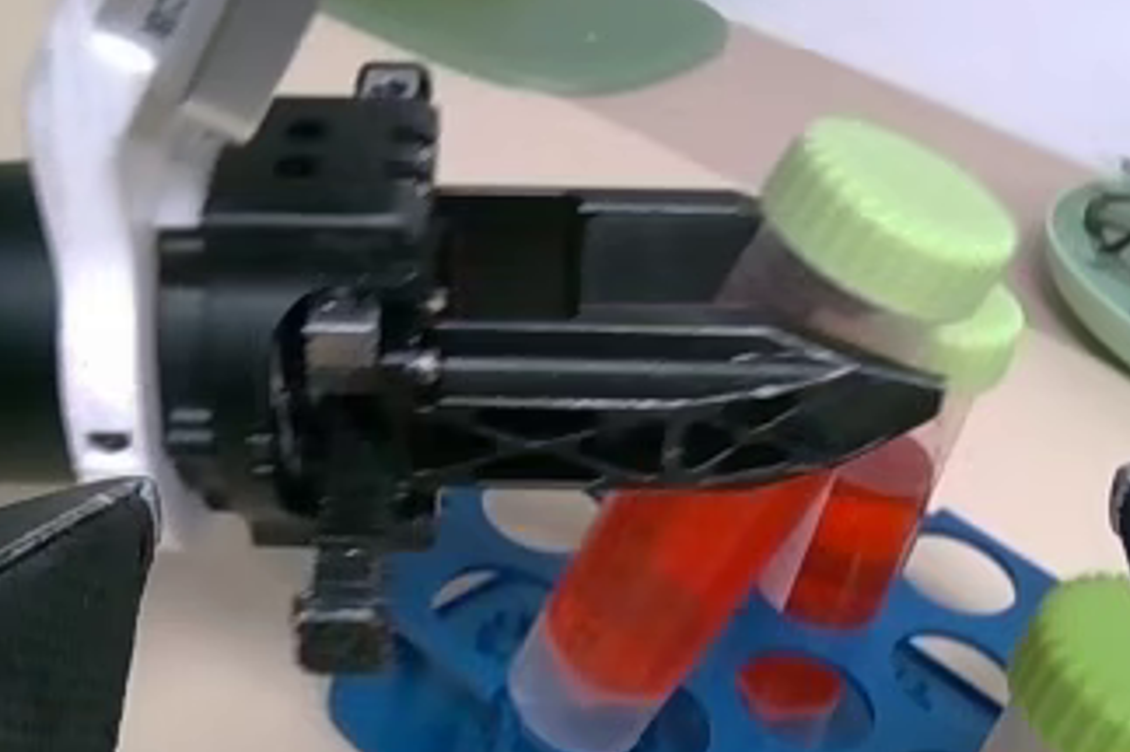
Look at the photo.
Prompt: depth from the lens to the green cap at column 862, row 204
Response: Estimated at 18.7 centimeters.

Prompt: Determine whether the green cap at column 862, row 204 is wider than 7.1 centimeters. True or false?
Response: False.

